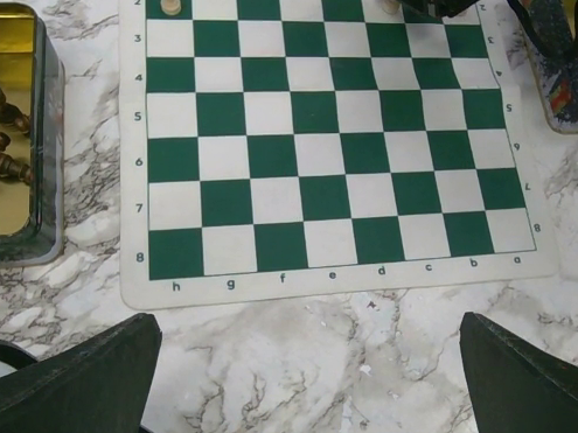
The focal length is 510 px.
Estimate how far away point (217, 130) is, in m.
0.392
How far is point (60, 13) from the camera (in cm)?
40.2
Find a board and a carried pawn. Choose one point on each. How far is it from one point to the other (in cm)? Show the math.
Board: at (329, 175), depth ~ 39.6 cm
Carried pawn: at (172, 2), depth ~ 41.1 cm
Difference in the image plane ~ 19.4 cm
Depth difference = 41.1 - 39.6 = 1.5 cm
Total distance = sqrt(difference in the image plane**2 + depth difference**2) = sqrt(19.4**2 + 1.5**2) = 19.5 cm
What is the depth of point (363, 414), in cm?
34.8
